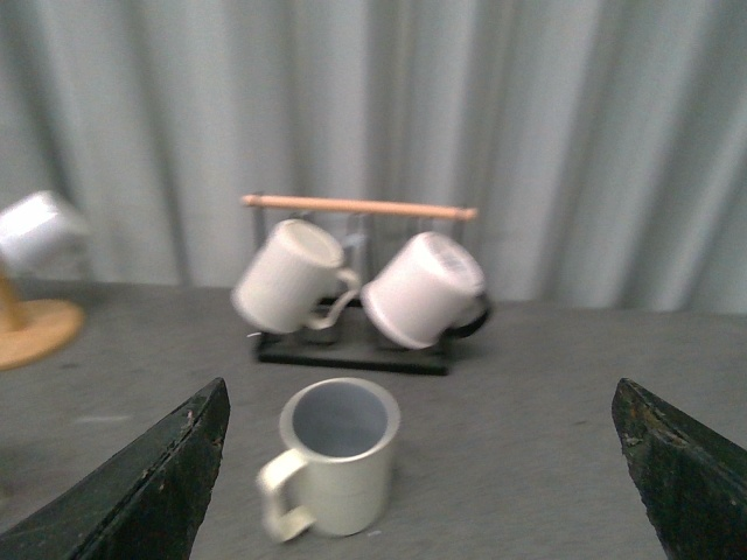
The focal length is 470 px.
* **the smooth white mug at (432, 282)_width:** 12.1 cm.
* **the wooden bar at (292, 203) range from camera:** 51.2 cm.
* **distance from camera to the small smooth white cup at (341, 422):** 40.2 cm.
